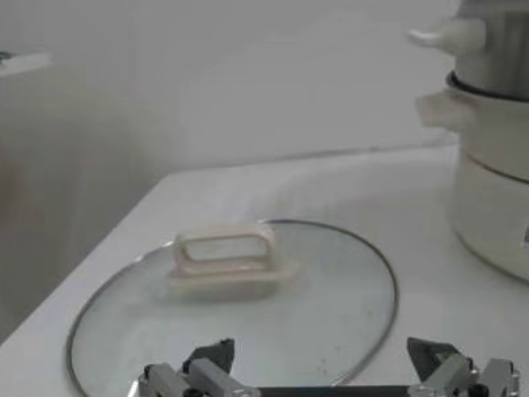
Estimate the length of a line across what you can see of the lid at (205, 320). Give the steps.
Physical size ≈ 28.1 cm
Endpoints: (66, 349), (396, 281)
Apparent size = sqrt((396 - 66)^2 + (349 - 281)^2) = 337 px
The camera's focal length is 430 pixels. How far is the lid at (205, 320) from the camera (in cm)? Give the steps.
Depth = focal length * physical size / apparent size = 430 * 28.1 / 337 = 35.9 cm
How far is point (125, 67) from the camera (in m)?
0.665
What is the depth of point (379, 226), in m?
0.476
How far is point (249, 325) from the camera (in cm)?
35.1
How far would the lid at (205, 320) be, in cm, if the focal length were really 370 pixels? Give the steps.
Depth = focal length * physical size / apparent size = 370 * 28.1 / 337 = 30.9 cm
